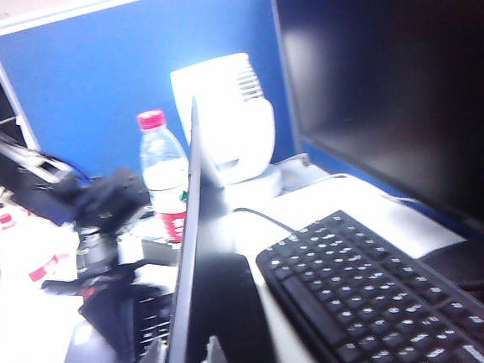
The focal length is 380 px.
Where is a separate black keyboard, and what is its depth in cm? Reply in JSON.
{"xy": [397, 333], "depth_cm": 32.5}
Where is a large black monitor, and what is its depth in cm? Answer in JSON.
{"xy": [386, 79], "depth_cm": 32.7}
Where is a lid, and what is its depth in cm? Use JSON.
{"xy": [150, 119], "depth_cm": 49.4}
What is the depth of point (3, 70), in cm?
72.5
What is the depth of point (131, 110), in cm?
77.7
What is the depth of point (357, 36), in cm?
35.0
